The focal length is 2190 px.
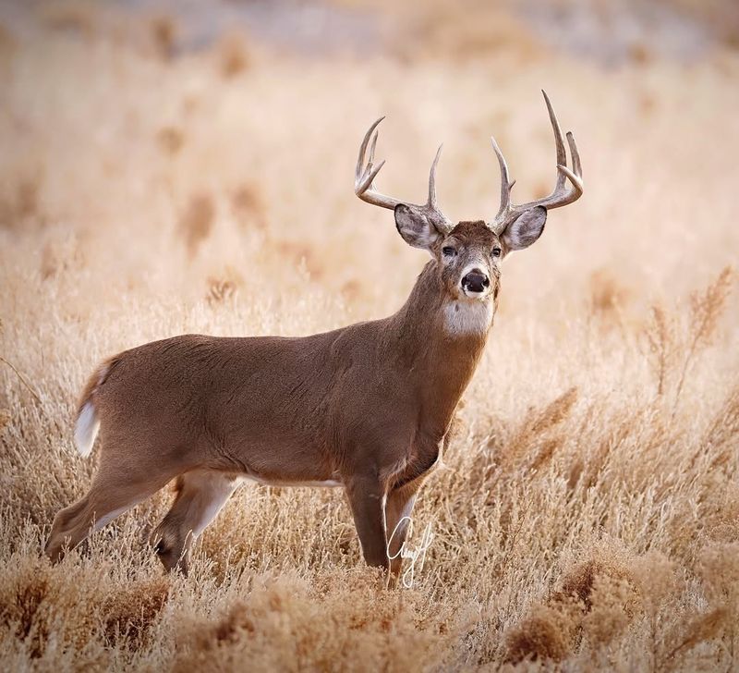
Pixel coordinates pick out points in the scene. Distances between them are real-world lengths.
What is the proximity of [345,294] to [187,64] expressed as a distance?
28.8 m

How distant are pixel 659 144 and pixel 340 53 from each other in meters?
18.1

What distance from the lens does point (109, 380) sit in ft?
36.9

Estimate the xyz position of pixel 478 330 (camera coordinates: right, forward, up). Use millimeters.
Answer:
(534, 10766, 30)

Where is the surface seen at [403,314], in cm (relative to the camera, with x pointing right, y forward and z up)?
(17, 1114, 11)

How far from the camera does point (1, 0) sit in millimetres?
55844

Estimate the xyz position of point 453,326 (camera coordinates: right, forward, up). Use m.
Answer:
(0.41, 10.77, 0.05)

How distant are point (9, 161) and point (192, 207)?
5.16m

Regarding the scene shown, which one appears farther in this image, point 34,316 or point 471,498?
point 34,316

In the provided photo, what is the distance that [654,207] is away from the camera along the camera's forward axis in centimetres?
3187

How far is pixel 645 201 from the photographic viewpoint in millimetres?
32219

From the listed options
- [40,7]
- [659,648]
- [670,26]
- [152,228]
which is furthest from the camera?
[670,26]

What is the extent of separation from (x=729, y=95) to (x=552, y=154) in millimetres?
11003

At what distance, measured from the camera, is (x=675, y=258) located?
2695 cm

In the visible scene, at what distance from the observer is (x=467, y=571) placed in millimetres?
12031

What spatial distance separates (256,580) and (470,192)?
23.2m

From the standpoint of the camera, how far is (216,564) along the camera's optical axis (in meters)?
11.9

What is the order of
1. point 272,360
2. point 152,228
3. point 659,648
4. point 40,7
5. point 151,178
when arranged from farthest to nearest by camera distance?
point 40,7 → point 151,178 → point 152,228 → point 272,360 → point 659,648

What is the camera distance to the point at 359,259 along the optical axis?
25.9m

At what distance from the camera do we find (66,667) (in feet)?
27.9

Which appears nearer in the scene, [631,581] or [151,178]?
[631,581]

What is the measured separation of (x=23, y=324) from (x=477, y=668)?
674 centimetres

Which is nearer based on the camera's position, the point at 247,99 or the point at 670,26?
the point at 247,99
